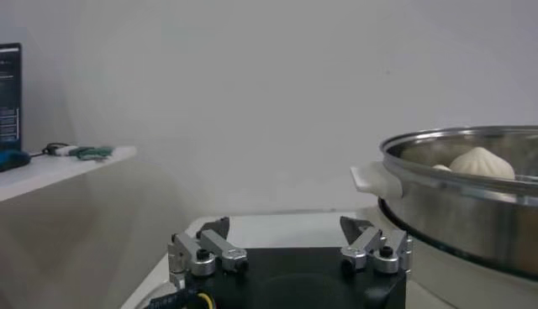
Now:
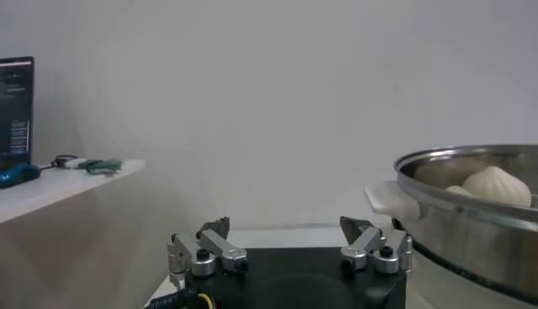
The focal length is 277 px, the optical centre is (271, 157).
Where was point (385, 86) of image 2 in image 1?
[376, 71]
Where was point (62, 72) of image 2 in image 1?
[51, 59]
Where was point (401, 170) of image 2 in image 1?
[387, 151]
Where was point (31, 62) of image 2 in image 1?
[18, 49]
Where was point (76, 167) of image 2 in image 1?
[67, 154]
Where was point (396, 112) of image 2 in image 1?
[387, 97]
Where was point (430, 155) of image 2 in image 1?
[417, 138]
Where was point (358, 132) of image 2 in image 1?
[350, 117]
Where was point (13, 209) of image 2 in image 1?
[2, 193]
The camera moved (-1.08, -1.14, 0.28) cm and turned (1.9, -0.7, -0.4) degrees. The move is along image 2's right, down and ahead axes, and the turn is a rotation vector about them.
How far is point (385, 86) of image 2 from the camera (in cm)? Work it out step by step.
In image 1: (376, 71)
Lens distortion: small
Corrected for the turn = (376, 71) rotated by (-1.9, 0.7, 0.4) degrees = (379, 81)
Shift in x = 379 - 385 = -6 px, too small to triangulate
Depth ~ 61.2 cm
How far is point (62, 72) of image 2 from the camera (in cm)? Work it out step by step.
In image 1: (51, 59)
Lens distortion: small
Corrected for the turn = (51, 59) rotated by (-1.9, 0.7, 0.4) degrees = (59, 69)
Shift in x = 59 - 62 = -3 px, too small to triangulate
Depth ~ 69.4 cm
